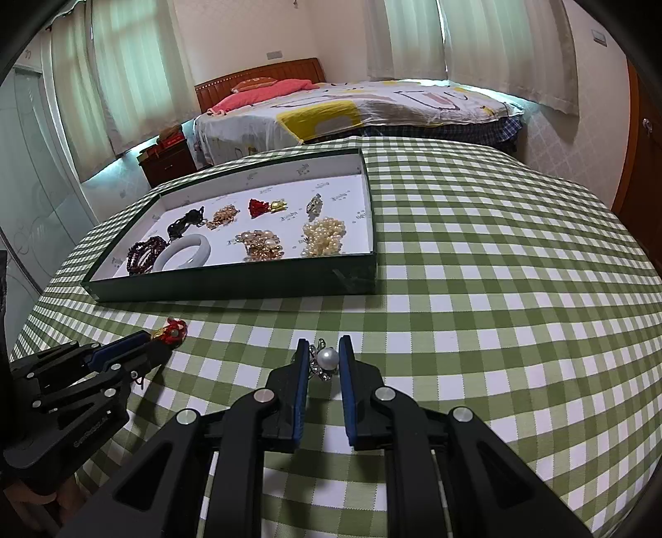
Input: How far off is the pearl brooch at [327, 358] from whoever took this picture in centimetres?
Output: 12.5 cm
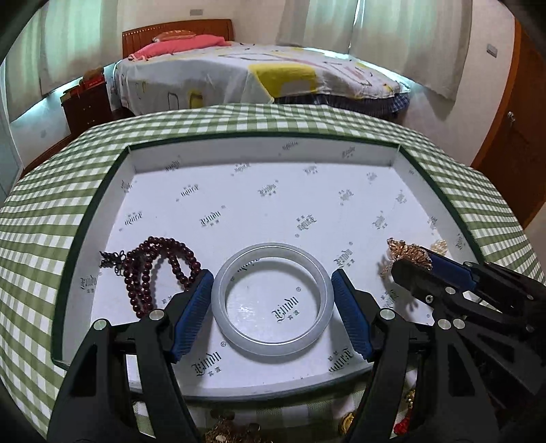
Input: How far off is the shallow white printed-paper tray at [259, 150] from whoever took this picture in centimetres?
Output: 21.3 cm
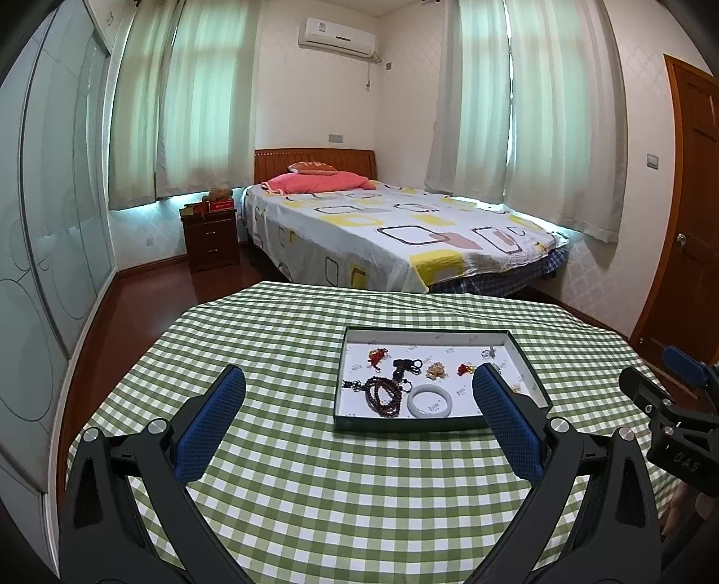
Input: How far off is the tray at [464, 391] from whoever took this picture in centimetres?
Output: 41.2 cm
